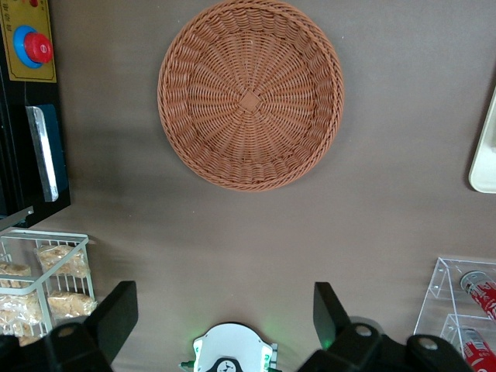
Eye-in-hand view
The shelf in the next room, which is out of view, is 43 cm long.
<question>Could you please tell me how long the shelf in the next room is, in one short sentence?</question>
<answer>The shelf in the next room is 43 cm long.</answer>
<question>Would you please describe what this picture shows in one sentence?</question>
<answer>A robot's open black gripper is above a grey surface with a round woven wicker item, a white wire basket of packaged food, a clear container with red cans, and part of a black machine with a button.</answer>
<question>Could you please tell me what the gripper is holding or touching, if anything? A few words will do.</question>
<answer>Nothing at all</answer>
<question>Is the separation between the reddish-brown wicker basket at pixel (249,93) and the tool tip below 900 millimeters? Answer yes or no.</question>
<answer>yes</answer>
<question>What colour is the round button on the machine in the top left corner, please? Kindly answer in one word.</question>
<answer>Red</answer>
